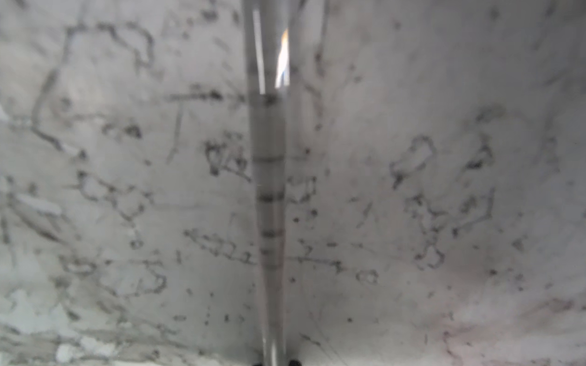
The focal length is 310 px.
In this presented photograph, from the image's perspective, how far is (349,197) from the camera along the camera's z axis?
6.5 cm

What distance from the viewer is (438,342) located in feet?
0.338

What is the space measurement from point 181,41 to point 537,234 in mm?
90

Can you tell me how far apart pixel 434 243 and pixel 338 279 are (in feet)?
0.079

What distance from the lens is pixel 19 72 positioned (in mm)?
43

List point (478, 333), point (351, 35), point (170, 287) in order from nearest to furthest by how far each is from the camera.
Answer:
1. point (351, 35)
2. point (170, 287)
3. point (478, 333)

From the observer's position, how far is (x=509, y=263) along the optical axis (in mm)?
86

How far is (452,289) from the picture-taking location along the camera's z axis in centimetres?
8.8

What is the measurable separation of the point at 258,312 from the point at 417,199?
47 mm

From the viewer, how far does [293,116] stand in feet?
0.177

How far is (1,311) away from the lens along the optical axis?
65 mm

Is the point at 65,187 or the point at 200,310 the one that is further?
the point at 200,310

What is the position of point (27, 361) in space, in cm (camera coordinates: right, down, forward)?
(-7.1, 4.5, 7.5)

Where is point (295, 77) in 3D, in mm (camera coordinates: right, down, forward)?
(0, -15, 51)

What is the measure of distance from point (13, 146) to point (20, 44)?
0.016 meters

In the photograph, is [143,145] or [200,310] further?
[200,310]

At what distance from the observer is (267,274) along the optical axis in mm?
72
